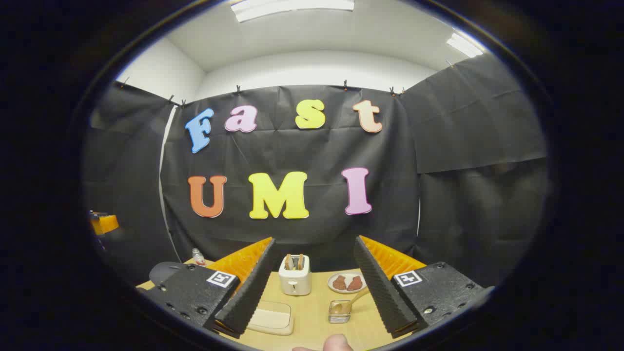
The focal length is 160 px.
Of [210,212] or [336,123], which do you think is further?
[336,123]

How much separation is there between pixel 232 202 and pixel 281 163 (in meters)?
0.427

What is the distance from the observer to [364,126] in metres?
1.015

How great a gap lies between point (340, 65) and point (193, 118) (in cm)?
139.4

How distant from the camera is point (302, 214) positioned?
3.121 feet

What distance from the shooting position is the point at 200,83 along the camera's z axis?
91.6cm

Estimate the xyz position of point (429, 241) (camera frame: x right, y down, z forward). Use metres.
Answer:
(0.804, 0.491, 0.767)

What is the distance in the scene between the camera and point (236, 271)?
0.079 m

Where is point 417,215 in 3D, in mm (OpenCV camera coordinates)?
(773, 311, 941)

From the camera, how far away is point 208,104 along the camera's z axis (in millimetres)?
906

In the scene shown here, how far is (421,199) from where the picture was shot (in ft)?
3.047

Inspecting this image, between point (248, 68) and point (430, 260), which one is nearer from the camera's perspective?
point (430, 260)

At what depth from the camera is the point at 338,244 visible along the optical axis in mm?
932

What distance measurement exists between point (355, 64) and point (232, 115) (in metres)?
1.278

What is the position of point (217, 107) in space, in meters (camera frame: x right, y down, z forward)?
(-0.727, -0.613, 0.922)

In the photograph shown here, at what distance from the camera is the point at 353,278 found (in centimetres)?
64.4

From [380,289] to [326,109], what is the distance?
3.773 ft

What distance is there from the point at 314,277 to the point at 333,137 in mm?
985

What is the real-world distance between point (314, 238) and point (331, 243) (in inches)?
4.75

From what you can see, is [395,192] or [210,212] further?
[395,192]

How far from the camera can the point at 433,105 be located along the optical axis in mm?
736
